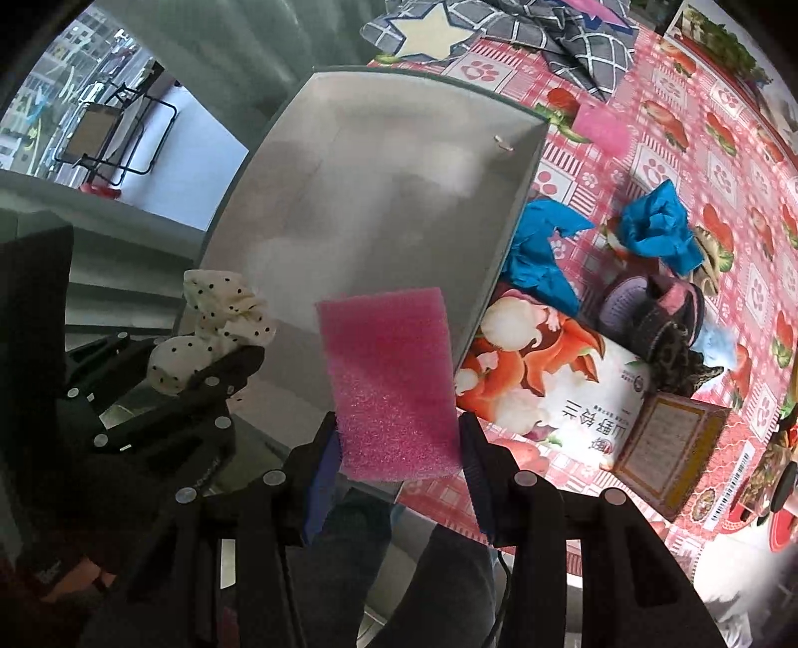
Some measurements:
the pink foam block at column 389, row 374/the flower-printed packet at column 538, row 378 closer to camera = The pink foam block
